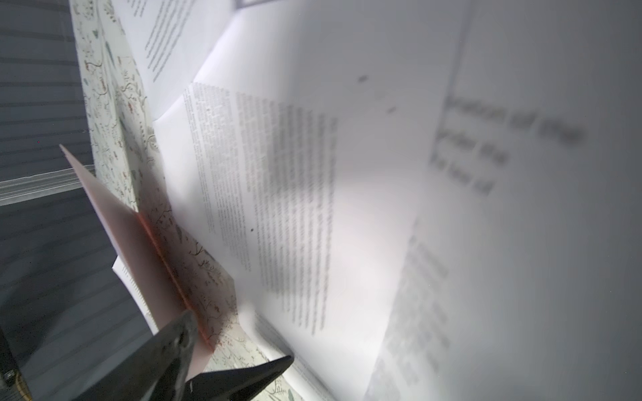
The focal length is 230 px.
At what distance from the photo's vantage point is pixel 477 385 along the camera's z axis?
0.216 feet

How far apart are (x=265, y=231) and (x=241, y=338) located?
191mm

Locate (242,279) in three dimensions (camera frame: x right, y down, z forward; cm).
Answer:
(-6.8, 8.0, 23.0)

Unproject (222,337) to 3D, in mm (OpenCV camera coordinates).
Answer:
(-134, 206, 348)

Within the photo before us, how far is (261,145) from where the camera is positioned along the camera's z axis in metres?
0.14

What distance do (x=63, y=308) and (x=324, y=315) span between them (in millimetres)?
870

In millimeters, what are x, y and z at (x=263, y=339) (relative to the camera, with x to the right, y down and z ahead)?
(-49, 145, 242)

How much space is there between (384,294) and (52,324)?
926mm

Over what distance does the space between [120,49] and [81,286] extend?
73.9cm

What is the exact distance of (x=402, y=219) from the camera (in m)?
0.10

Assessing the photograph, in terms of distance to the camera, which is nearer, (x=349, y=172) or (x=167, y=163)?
(x=349, y=172)

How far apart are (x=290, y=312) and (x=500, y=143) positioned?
17.6 cm

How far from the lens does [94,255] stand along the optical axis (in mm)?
705

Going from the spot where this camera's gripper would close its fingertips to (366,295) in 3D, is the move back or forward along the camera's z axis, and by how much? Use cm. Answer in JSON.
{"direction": "forward", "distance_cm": 3.1}

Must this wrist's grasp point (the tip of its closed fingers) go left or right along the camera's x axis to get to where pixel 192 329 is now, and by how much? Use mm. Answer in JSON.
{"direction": "left", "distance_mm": 46}

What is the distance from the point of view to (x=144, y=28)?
200 mm

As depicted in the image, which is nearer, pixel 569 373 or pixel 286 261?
pixel 569 373

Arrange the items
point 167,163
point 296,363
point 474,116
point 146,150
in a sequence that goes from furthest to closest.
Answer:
point 146,150 → point 167,163 → point 296,363 → point 474,116

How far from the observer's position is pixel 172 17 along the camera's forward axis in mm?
166

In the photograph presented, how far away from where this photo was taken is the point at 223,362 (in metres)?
0.39

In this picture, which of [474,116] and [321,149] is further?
[321,149]

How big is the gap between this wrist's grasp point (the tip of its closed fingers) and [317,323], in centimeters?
8.2

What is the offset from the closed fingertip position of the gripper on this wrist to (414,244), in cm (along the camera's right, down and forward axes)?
(4.7, -3.0, 0.4)

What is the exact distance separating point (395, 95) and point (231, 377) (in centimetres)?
22.2

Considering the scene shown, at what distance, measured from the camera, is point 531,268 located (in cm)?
7.4

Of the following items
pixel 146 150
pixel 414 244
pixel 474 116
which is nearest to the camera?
pixel 474 116

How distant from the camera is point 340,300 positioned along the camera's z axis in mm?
141
